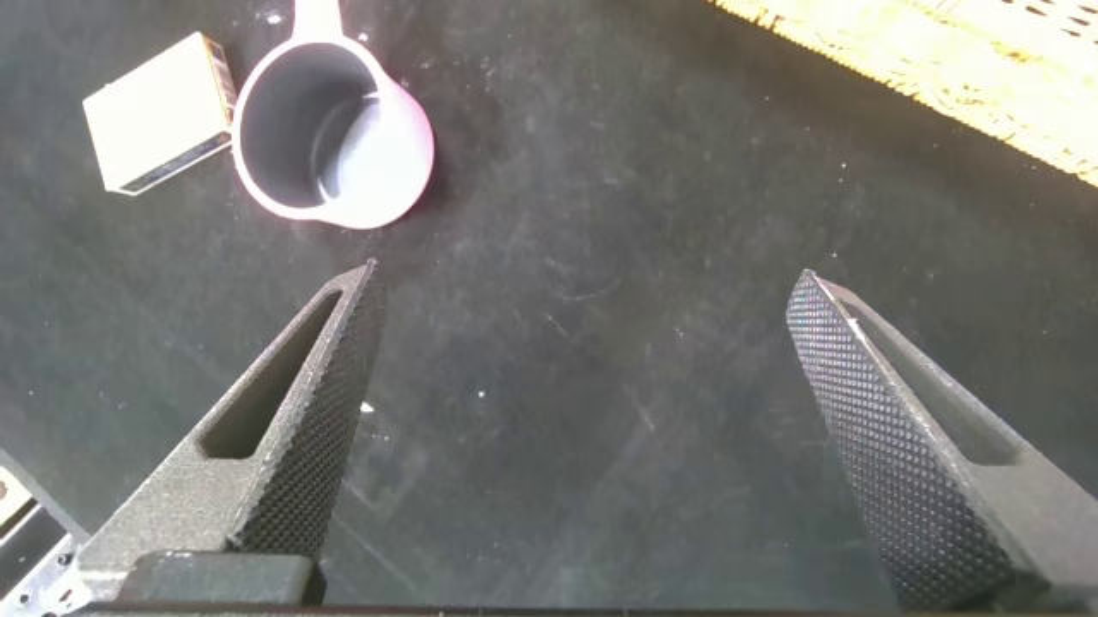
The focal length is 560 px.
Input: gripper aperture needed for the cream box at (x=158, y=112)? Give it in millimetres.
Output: My estimate is 66 millimetres.
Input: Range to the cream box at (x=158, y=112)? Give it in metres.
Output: That's 0.332 metres.
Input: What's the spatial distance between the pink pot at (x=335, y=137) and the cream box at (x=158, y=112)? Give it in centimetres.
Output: They're about 11.5 centimetres apart.
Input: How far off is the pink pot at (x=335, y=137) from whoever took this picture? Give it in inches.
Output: Roughly 12.6 inches from the viewpoint.
